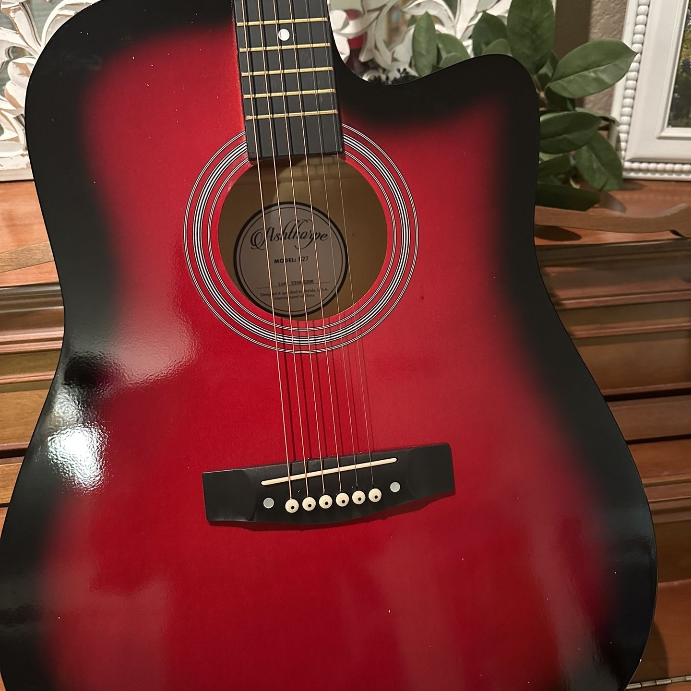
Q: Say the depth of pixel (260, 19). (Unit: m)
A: 0.476 meters
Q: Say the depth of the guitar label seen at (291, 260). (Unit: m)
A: 0.528 meters
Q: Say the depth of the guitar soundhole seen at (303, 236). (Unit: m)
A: 0.526 meters
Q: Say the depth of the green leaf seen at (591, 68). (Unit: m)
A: 0.617 meters
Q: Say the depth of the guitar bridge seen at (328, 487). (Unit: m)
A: 0.497 meters
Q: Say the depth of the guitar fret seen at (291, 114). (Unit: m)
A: 0.487 meters
